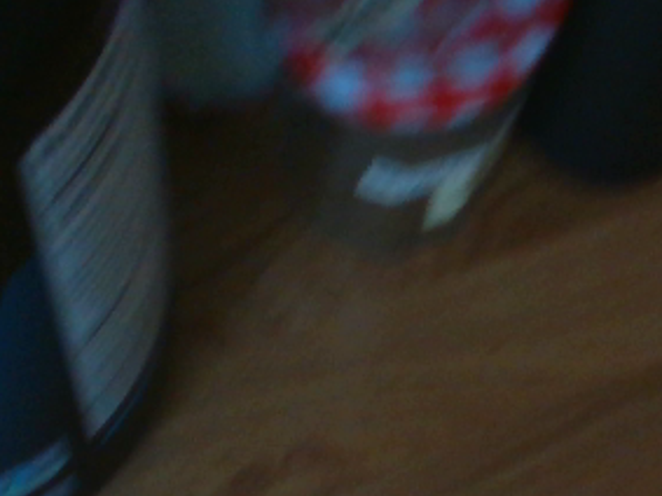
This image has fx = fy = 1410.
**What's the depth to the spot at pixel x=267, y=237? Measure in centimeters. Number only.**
44.4

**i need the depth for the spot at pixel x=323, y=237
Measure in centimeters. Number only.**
44.2

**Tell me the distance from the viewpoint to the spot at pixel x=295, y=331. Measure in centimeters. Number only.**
43.1

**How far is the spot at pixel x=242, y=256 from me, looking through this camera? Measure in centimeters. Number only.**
44.1

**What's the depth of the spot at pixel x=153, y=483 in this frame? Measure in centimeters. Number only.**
40.8

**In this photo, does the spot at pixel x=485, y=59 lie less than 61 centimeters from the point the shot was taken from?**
yep

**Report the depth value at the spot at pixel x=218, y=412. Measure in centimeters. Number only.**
41.9

